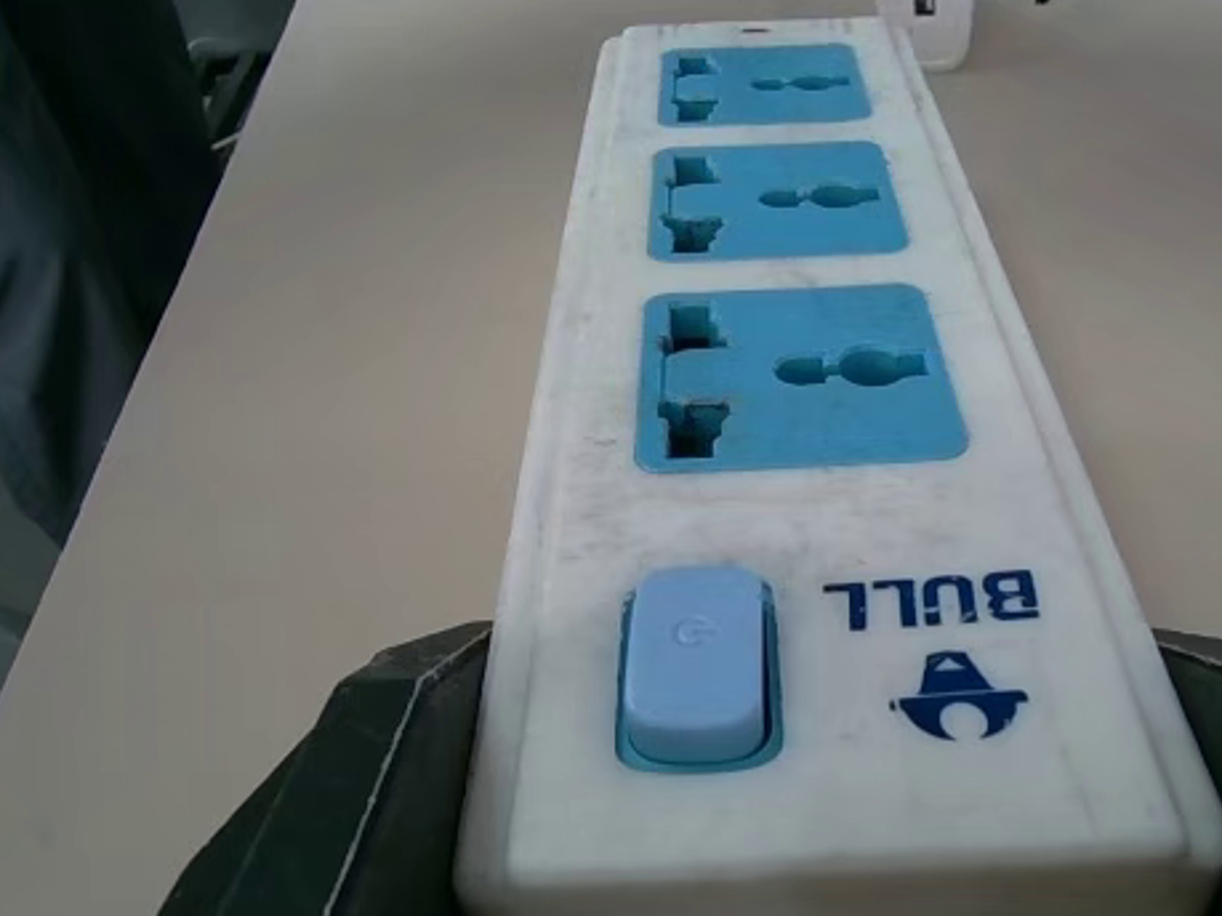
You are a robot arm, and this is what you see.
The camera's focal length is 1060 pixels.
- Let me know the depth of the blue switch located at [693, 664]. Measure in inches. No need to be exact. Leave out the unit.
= 3
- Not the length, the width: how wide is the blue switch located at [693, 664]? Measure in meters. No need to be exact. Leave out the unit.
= 0.01
